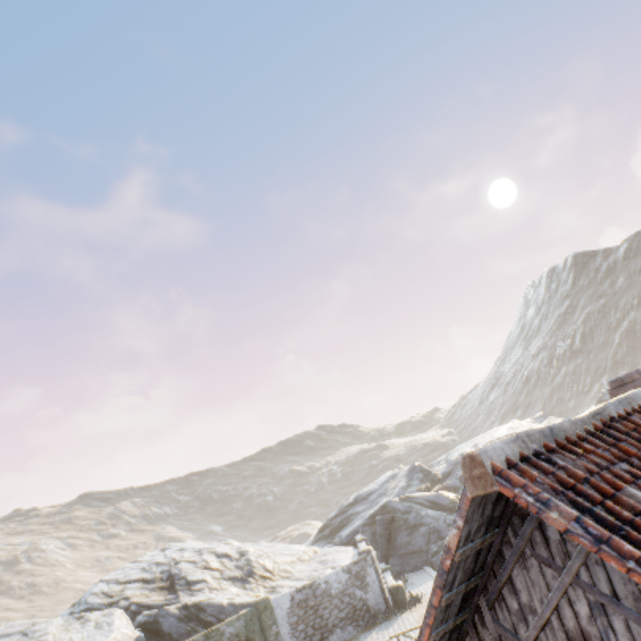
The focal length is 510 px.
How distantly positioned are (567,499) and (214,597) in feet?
77.6

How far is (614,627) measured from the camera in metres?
3.33

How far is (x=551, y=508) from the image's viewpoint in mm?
3081

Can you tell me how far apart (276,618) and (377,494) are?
22085 mm

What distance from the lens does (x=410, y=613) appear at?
69.7 feet

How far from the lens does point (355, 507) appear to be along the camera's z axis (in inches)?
1644

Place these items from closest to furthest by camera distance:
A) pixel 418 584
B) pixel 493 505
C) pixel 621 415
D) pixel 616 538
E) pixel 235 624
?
pixel 616 538, pixel 493 505, pixel 621 415, pixel 235 624, pixel 418 584

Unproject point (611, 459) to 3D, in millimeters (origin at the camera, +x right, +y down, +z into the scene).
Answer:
(2439, 1184, 3832)

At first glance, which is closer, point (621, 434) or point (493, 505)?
point (493, 505)

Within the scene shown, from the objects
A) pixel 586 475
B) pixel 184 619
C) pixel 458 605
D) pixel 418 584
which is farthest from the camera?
pixel 418 584

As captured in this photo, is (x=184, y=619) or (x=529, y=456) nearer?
(x=529, y=456)

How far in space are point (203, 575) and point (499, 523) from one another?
2730 cm

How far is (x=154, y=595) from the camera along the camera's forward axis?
25.7 metres

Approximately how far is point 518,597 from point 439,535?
29620mm

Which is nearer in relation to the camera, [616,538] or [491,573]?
[616,538]

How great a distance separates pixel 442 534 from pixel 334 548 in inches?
333

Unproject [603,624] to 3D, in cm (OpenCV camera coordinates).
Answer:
(220, 237, 339)

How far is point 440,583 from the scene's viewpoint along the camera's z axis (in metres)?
3.88

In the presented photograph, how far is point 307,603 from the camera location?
20.8 metres

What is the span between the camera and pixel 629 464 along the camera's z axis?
152 inches

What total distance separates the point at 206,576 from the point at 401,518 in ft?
43.0

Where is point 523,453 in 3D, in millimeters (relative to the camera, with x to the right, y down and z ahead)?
(1602, 1071, 3703)

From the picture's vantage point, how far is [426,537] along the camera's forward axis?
101ft
